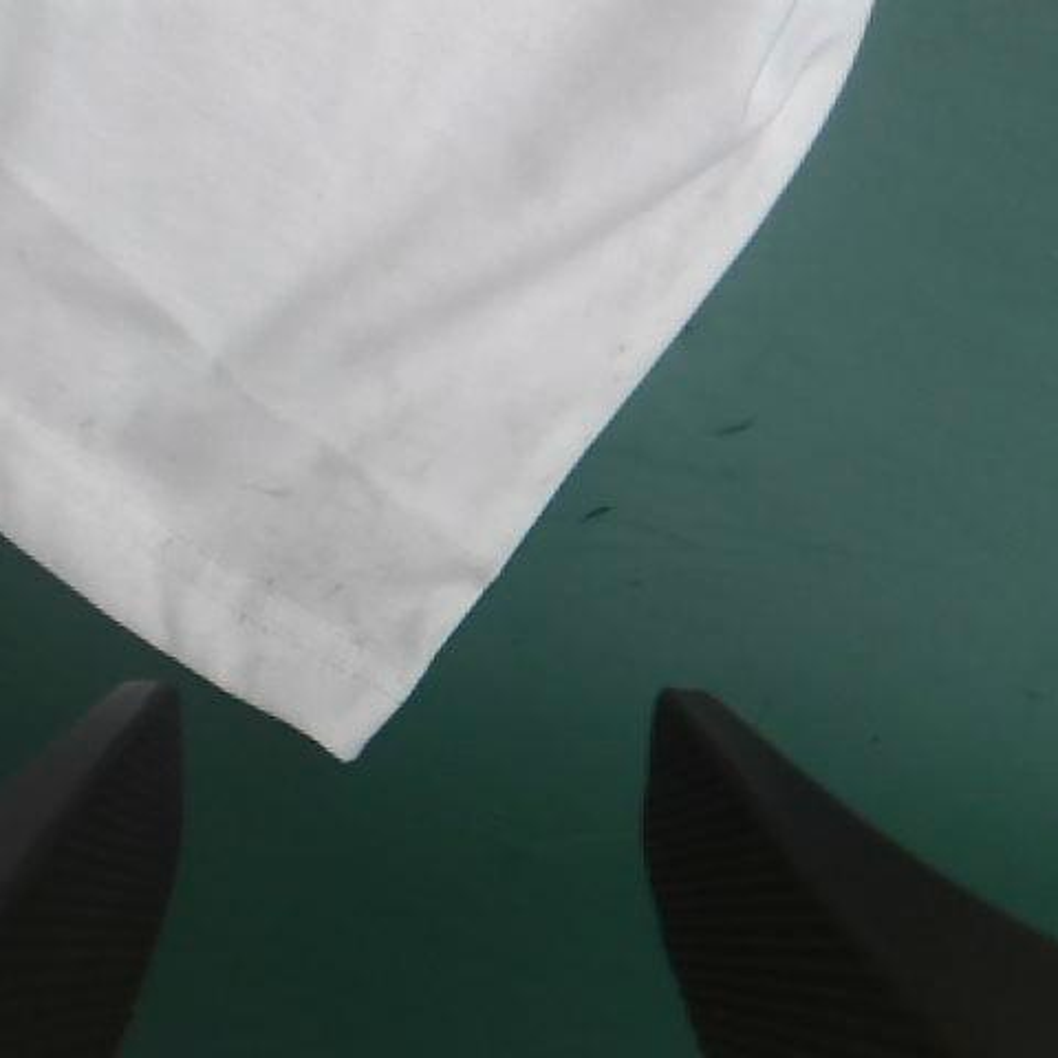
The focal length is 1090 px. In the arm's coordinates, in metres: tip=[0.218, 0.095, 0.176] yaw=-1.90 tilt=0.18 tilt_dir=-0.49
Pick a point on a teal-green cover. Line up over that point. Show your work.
Teal-green cover: at (847, 441)
Where the gripper would land: (395, 557)
Offset right in the picture ≈ 0.090 m
Offset up in the picture ≈ 0.023 m
Picture right, in the arm's axes = (cos(yaw), sin(yaw)) = (cos(-1.90), sin(-1.90)) = (-0.323, -0.946)
Picture up, in the arm's axes = (-sin(yaw), cos(yaw)) = (0.946, -0.323)
Move = offset right * picture right + offset up * picture up = 0.090 * (-0.323, -0.946) + 0.023 * (0.946, -0.323) = (-0.007, -0.093) m
New position = tip + move = (0.218, 0.095) + (-0.007, -0.093) = (0.211, 0.002) m
Length of the move = sqrt((-0.007)^2 + (-0.093)^2) = 0.093 m
Lined up before the move (within 0.02 m)? 0.093 >= 0.02, so no
